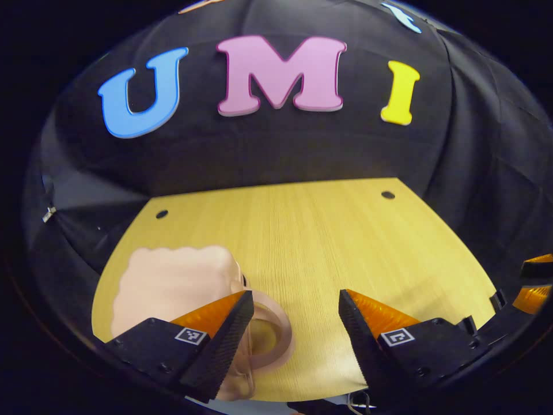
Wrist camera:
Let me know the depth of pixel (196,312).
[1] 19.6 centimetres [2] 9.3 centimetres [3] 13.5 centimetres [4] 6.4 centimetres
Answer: [2] 9.3 centimetres
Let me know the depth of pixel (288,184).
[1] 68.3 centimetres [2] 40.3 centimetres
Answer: [1] 68.3 centimetres
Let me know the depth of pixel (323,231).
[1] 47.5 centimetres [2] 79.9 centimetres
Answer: [1] 47.5 centimetres
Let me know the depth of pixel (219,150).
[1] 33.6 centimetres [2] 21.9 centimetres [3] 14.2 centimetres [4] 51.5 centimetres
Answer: [4] 51.5 centimetres
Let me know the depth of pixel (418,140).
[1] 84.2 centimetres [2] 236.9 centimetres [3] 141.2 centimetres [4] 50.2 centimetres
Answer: [4] 50.2 centimetres
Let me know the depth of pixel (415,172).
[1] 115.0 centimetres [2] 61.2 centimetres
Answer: [2] 61.2 centimetres
